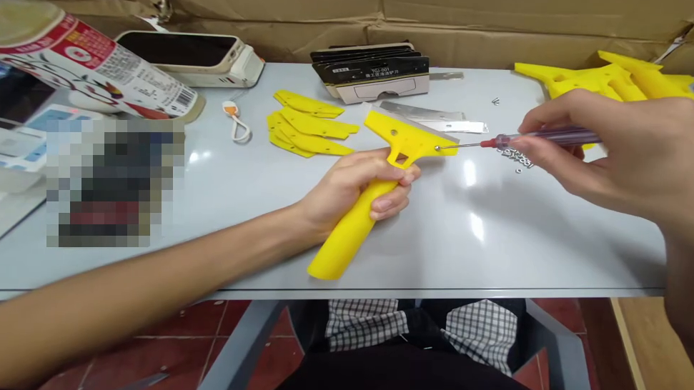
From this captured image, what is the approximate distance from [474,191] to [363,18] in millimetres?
318

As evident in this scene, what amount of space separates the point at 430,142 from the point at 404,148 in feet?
0.090

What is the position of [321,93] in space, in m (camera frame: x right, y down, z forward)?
(-0.033, -0.184, 0.327)

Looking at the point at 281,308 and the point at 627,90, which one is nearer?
the point at 627,90

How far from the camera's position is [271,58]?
37.3 cm

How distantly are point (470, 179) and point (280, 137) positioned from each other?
23.9 centimetres

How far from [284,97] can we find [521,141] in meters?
0.315

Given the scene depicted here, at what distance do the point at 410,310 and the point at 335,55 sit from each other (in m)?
0.574

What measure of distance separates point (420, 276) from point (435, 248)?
0.120 feet

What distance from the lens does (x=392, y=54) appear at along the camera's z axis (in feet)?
0.738

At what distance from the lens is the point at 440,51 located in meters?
0.277

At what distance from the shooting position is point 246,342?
459mm

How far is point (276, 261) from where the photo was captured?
0.248 m

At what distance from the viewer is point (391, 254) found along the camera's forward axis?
0.780 feet

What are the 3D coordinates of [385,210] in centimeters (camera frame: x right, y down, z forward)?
(3.1, 1.6, 18.8)

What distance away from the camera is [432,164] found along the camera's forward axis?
9.73 inches

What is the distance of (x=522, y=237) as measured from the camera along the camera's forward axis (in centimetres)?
19.9

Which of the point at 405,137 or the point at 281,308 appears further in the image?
the point at 281,308

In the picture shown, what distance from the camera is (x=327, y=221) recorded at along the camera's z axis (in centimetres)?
20.3

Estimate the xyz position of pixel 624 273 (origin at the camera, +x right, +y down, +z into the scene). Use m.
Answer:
(0.264, 0.109, 0.159)
